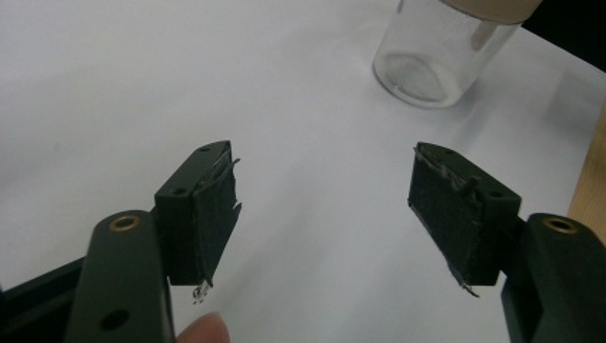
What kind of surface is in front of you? It is a plain, smooth white surface.
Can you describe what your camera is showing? Two dark gripper jaws with ragged pads are open over a white surface, with a clear container with a tan top at the upper right and a fingertip at the bottom edge.
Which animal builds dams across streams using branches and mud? The beaver
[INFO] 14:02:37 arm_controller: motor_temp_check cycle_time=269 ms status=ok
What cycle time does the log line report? The log line reports a cycle time of 269 ms.
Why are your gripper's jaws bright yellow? The gripper's jaws aren't yellow; they are dark, close to black.
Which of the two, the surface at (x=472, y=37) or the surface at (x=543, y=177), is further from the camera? surface at (x=543, y=177)
